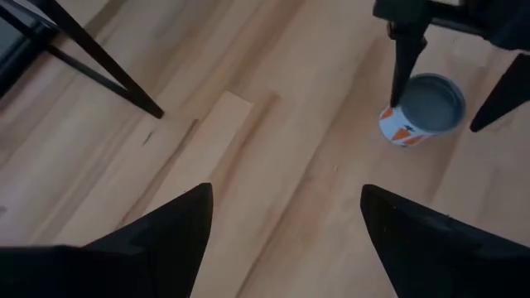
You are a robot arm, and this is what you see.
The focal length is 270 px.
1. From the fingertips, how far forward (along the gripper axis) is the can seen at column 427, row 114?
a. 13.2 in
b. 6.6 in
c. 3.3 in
b
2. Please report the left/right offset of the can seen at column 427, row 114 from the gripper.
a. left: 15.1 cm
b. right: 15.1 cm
b
